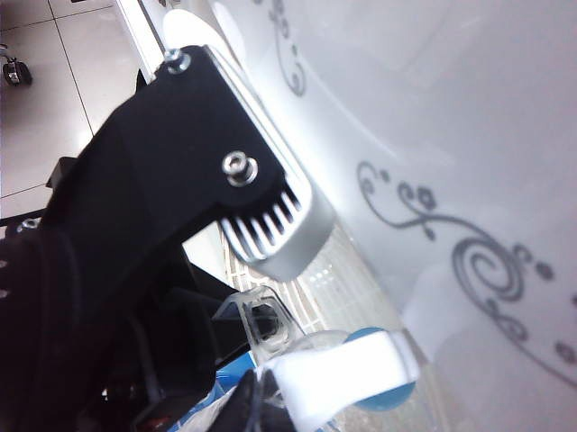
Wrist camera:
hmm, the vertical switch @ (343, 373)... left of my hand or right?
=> right
